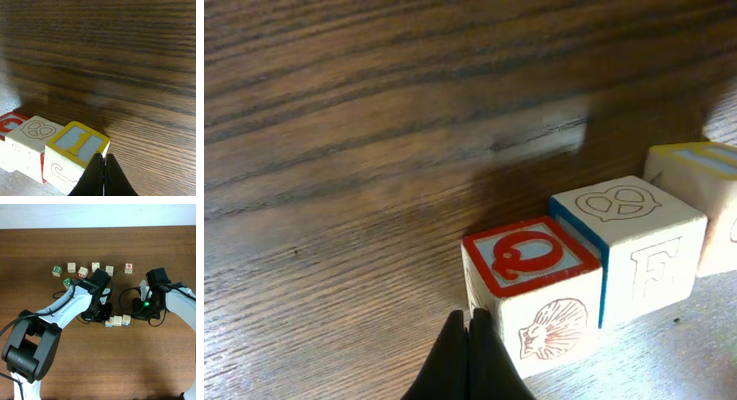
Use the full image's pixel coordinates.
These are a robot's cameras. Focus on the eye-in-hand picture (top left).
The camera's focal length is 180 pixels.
Measured against the claw, the yellow-topped block at (75, 142) lies left.
Moving straight along its axis, the tool tip reaches the level of the yellow-topped block at (75, 142) after 0.5 inches.
From the hand camera's perspective, the yellow-topped block at (75, 142) is offset from the gripper centerline by 0.1 inches up.
